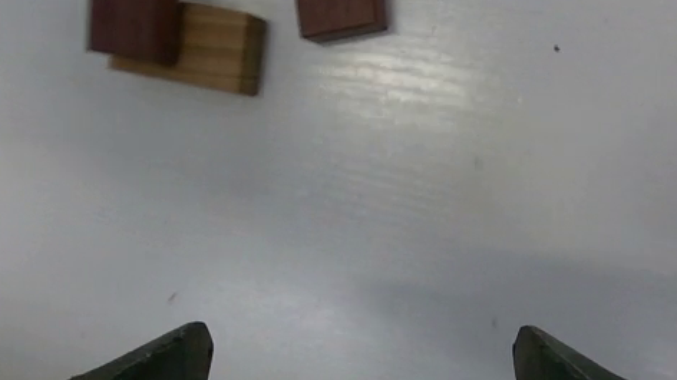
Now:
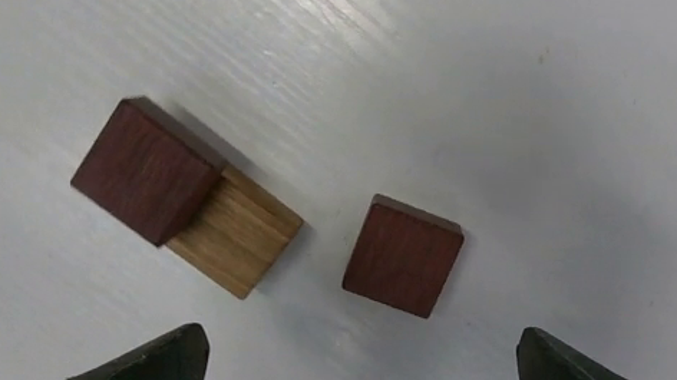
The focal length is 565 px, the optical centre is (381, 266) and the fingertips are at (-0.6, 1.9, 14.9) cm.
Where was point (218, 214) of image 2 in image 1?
[194, 34]
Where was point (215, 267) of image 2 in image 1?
[211, 76]
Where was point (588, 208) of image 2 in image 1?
out of view
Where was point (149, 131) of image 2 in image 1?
out of view
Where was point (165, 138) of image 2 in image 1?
out of view
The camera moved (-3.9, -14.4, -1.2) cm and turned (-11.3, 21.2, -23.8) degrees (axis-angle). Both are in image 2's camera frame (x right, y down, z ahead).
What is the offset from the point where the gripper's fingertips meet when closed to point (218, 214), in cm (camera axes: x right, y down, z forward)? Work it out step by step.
Match in image 1: (194, 34)
Lens distortion: small
With the camera's turn undone = (194, 34) rotated by (11.3, -21.2, 23.8) degrees = (64, -304)
Parallax in y = -304 - 214 = -518 px
Pixels from centre = -304 - 266 = -570 px
Depth = (focal length · move down - pixels from centre · move ahead) / parallax = (565 · (-14.4) - (-570) · (-1.2)) / (-518) = (-8136 - 684) / (-518) = -8820 / (-518) = 17.0 cm
Right of the camera = (x - centre x) · depth / focal length = (218 - 381) · 17.0 / 565 = -4.9 cm
Down from the camera = (y - centre y) · depth / focal length = (214 - 266) · 17.0 / 565 = -1.6 cm
From the fingertips = (right, down, depth) - fingertips = (-4.9, -1.6, 17.0) - (-0.6, 1.9, 14.9) = (-4.3, -3.5, 2.1) cm
Is that point where the fingertips would close? no
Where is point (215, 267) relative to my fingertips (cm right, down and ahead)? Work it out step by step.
Match in image 1: (211, 76)
Lens distortion: small
With the camera's turn undone = (211, 76) rotated by (11.3, -21.2, 23.8) degrees = (68, -232)
Parallax in y = -232 - 267 = -499 px
Pixels from centre = -232 - 266 = -498 px
Depth = (focal length · move down - pixels from centre · move ahead) / parallax = (565 · (-14.4) - (-498) · (-1.2)) / (-499) = (-8136 - 597.6) / (-499) = -8733.6 / (-499) = 17.5 cm
Right of the camera = (x - centre x) · depth / focal length = (215 - 381) · 17.5 / 565 = -5.1 cm
Down from the camera = (y - centre y) · depth / focal length = (267 - 266) · 17.5 / 565 = 0.0 cm
From the fingertips = (right, down, depth) - fingertips = (-5.1, 0.0, 17.5) - (-0.6, 1.9, 14.9) = (-4.5, -1.9, 2.6) cm
Is that point where the fingertips would close? no
